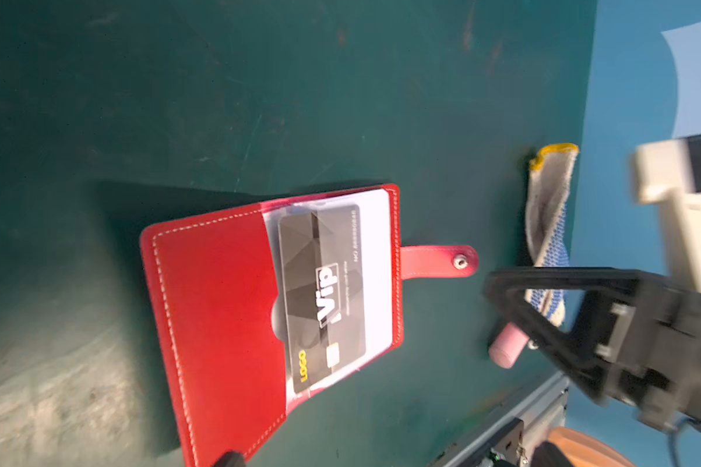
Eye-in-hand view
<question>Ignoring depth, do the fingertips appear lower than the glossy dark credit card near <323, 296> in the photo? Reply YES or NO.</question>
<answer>YES</answer>
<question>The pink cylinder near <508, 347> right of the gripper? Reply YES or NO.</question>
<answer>YES</answer>
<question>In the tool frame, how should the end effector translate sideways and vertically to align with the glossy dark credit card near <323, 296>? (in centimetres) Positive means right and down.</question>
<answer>[-3.3, 3.5]</answer>
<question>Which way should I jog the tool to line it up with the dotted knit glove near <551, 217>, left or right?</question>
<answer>right</answer>
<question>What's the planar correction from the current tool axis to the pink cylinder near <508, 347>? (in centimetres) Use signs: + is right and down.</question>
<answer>[12.0, 18.4]</answer>
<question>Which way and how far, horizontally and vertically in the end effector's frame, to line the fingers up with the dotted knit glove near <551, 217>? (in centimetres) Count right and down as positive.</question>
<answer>[16.2, 7.9]</answer>
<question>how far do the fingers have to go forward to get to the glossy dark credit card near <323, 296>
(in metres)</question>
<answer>0.104</answer>
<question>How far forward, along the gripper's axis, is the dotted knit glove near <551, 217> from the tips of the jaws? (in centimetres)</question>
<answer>28.1</answer>
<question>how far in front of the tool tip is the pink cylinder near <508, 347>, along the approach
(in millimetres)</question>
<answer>227</answer>
